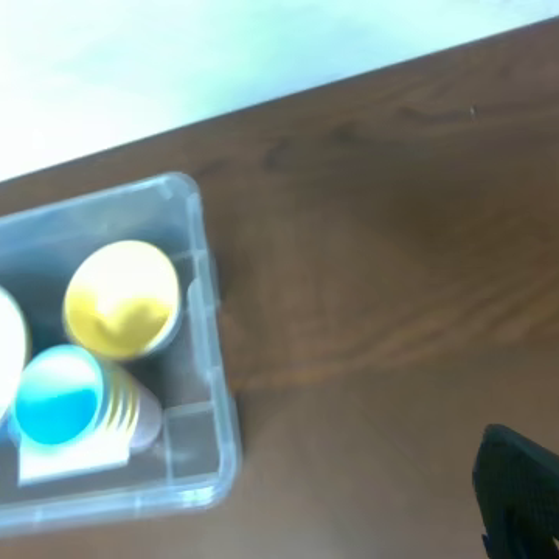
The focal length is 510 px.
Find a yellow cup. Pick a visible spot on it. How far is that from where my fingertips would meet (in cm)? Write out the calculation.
Where the fingertips would meet: at (225, 462), depth ≈ 9.5 cm
Yellow cup: at (123, 292), depth ≈ 53.4 cm
Ahead = object depth − fingertip depth = 53.4 − 9.5 = 43.9 cm
Right of the fingertips ≈ -10.9 cm
Down from the fingertips ≈ -1.9 cm
Total distance = √(ahead² + right² + down²) = √(43.9² + (-10.9)² + (-1.9)²) = 45.3 cm
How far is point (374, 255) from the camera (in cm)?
52.7
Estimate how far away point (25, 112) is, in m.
0.574
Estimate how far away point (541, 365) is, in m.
0.452
